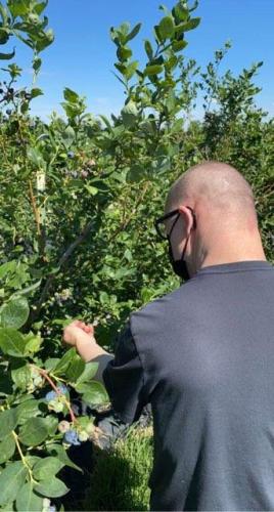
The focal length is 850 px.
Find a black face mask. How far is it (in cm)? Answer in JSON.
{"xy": [179, 263], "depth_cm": 167.8}
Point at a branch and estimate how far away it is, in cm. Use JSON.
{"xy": [54, 274], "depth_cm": 185.1}
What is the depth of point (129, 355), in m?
1.526
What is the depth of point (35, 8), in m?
1.617
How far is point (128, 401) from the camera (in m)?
1.564
